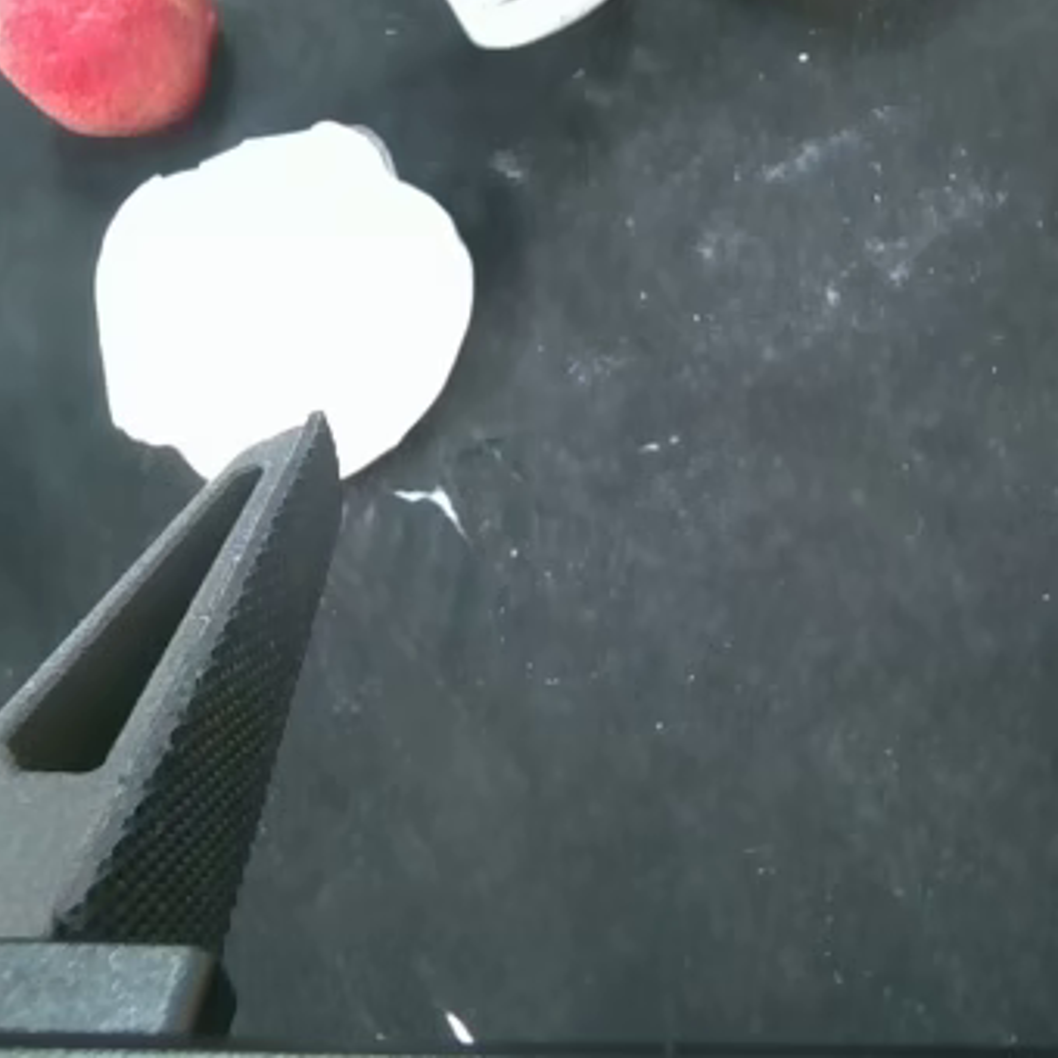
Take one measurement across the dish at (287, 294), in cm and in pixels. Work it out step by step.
Actual size ≈ 10.5 cm
Edges: (98, 304), (471, 295)
Size in the image = √((471 - 98)² + (304 - 295)²) = 373 px
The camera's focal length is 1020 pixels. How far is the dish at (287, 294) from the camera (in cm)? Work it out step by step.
Distance from the camera = focal length × actual size / size in the image = 1020 × 10.5 / 373 = 28.7 cm
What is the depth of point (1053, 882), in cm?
20.1
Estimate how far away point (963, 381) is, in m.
0.239
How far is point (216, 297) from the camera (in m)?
0.274
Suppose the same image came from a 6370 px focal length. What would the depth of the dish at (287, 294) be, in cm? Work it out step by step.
Distance from the camera = focal length × actual size / size in the image = 6370 × 10.5 / 373 = 179.3 cm
